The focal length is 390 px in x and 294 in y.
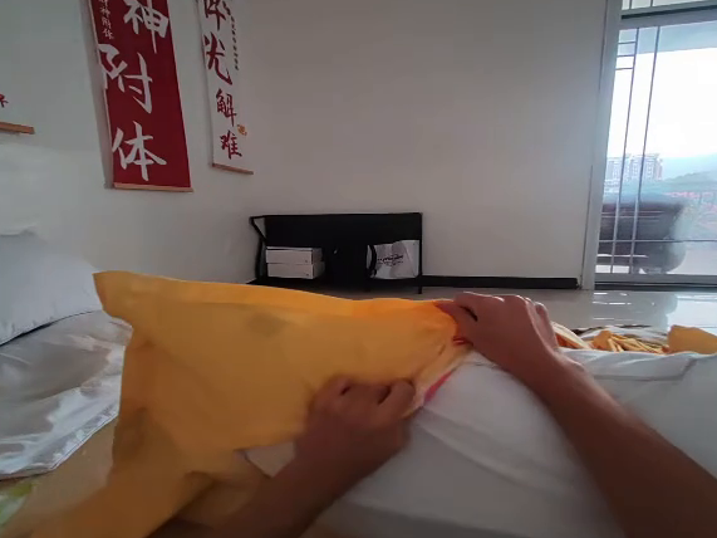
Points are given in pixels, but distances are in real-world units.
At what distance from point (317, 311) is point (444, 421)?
0.171 m

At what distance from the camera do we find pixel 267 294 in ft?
1.391

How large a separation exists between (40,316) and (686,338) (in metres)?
1.315

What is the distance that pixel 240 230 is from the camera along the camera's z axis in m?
2.472

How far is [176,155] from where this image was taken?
1.897 meters

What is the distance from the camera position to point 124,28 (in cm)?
148.3

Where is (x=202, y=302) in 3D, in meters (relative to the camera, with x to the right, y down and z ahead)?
(-0.167, 0.046, 0.413)

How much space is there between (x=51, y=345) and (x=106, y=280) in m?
0.558

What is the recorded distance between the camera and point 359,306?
1.353 feet

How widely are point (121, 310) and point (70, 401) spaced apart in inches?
16.30

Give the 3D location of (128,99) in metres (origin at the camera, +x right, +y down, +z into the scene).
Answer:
(-0.966, -0.943, 1.557)

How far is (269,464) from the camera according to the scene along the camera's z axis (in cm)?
35.9

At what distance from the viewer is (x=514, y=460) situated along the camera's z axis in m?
0.304

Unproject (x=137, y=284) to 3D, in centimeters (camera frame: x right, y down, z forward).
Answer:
(-23.4, 2.0, 40.7)

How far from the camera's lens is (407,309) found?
1.347 feet

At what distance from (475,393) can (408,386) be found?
55 mm

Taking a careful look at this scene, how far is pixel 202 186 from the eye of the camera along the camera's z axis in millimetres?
2077

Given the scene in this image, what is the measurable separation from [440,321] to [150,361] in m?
0.303
